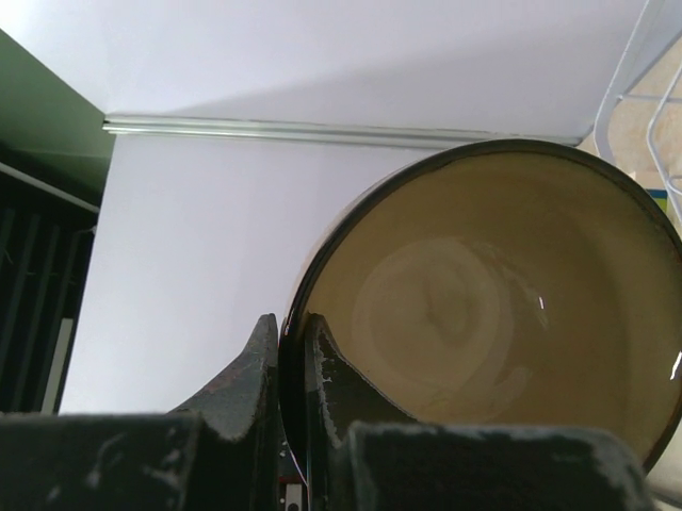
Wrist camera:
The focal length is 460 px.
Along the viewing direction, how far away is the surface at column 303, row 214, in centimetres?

90.6 cm.

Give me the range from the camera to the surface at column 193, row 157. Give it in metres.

0.965 m.

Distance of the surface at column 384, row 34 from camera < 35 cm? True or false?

False.

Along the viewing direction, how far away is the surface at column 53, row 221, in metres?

2.451 m.

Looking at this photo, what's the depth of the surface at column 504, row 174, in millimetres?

155 mm.

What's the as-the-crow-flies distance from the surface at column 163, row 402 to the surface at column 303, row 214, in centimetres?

45.9 cm.

